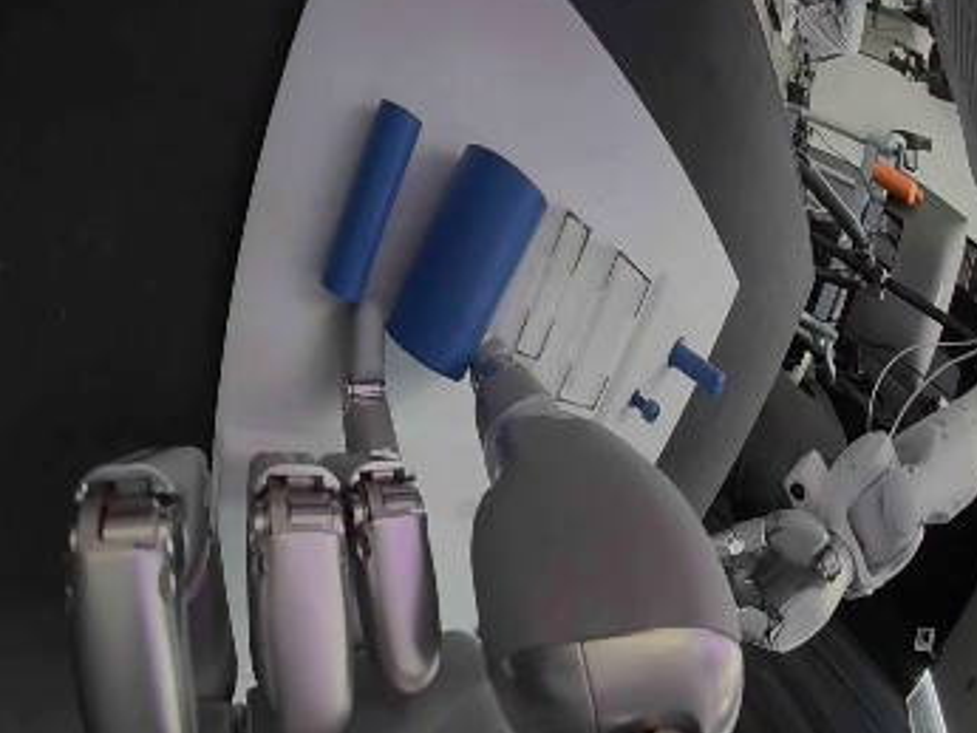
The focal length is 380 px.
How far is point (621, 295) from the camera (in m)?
0.177
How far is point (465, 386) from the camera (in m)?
0.176
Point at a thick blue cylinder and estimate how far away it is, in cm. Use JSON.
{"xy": [491, 210], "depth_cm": 11.0}
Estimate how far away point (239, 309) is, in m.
0.113
